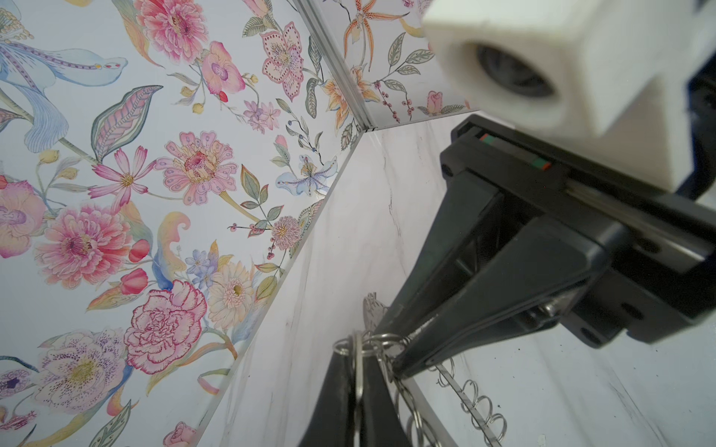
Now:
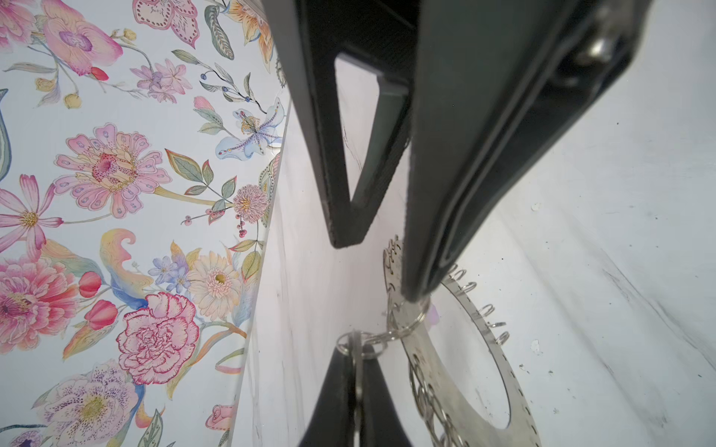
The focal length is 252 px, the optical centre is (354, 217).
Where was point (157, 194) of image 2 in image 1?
[221, 196]
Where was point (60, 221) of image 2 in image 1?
[146, 190]
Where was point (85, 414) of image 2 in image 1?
[73, 374]
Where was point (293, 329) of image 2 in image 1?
[294, 362]
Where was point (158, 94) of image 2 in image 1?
[254, 124]
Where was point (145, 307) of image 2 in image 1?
[169, 291]
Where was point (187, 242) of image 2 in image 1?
[225, 246]
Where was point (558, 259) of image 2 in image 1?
[570, 363]
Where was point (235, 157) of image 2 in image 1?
[288, 189]
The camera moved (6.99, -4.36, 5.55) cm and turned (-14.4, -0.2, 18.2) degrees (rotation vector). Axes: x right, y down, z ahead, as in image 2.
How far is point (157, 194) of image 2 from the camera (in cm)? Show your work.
In image 1: (221, 196)
Lens distortion: small
Without the rotation = (221, 196) rotated by (14.4, 0.2, -18.2) degrees = (208, 176)
Disparity in x = 208 - 157 = 51 px
Pixels from centre = 208 - 354 = -146 px
Depth = (focal length * move right - pixels from centre * move ahead) / disparity = (252 * 6.99 - (-146) * 5.55) / 51 = (1761.48 - (-810.3)) / 51 = 2571.78 / 51 = 50.4 cm
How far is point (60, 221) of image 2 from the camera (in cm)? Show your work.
In image 1: (146, 190)
Lens distortion: small
Without the rotation = (146, 190) rotated by (14.4, 0.2, -18.2) degrees = (134, 194)
Disparity in x = 134 - 60 = 74 px
Pixels from centre = 134 - 354 = -220 px
Depth = (focal length * move right - pixels from centre * move ahead) / disparity = (252 * 6.99 - (-220) * 5.55) / 74 = (1761.48 - (-1221)) / 74 = 2982.48 / 74 = 40.3 cm
